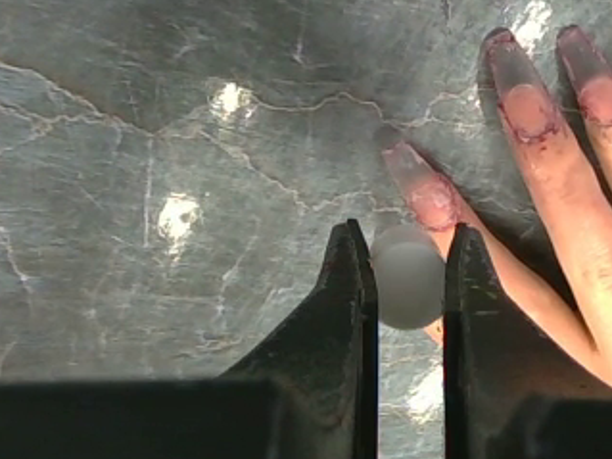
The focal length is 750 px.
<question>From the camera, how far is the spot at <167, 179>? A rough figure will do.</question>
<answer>Roughly 16 centimetres.</answer>
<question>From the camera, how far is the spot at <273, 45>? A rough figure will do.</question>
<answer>Roughly 15 centimetres.</answer>
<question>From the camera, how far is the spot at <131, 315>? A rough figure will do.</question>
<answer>Roughly 19 centimetres.</answer>
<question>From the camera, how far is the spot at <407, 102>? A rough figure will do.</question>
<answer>Roughly 16 centimetres.</answer>
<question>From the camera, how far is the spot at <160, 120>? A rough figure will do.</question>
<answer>Roughly 15 centimetres.</answer>
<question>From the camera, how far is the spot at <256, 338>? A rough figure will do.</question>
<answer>Roughly 20 centimetres.</answer>
